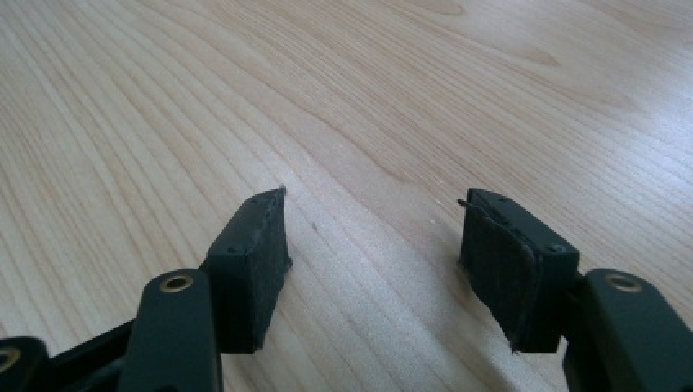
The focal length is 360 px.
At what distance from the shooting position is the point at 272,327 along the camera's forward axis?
0.323 ft

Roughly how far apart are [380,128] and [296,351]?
0.083 m

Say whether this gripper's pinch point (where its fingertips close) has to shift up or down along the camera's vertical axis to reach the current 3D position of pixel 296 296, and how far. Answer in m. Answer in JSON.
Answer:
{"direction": "down", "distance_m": 0.023}

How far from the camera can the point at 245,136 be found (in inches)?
5.25

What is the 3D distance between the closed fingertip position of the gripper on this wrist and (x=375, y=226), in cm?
0.4

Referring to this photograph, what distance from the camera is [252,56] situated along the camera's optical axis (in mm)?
157

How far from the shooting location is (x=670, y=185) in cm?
12.2

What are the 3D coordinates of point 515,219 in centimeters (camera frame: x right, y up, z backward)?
(3.6, -0.5, -7.5)

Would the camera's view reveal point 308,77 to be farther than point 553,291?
Yes

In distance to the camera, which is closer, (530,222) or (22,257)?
(530,222)

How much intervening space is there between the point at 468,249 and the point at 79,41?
7.49 inches

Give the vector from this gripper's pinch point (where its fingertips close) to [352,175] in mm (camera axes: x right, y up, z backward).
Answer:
(-7, 14, -12)

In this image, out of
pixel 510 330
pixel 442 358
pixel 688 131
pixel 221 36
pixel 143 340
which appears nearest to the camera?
pixel 143 340

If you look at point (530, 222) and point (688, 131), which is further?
point (688, 131)

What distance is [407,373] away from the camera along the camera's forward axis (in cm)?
9.2

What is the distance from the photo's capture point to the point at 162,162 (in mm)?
127

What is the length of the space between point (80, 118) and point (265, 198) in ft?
0.341

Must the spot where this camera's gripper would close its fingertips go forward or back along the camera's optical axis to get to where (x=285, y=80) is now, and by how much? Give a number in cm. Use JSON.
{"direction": "forward", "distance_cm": 3.6}

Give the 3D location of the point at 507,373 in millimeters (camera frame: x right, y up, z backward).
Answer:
(42, -46, -92)

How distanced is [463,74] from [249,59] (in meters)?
0.093

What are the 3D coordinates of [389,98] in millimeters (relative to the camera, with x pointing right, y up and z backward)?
(18, 39, -143)

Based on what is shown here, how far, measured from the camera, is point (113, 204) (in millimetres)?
119

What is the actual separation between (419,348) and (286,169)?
7.2 cm

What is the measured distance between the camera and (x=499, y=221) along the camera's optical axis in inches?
3.05

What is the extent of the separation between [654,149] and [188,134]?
17.3 cm

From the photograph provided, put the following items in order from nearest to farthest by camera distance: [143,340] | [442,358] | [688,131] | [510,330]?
[143,340], [510,330], [442,358], [688,131]

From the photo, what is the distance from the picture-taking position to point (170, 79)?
5.89 inches
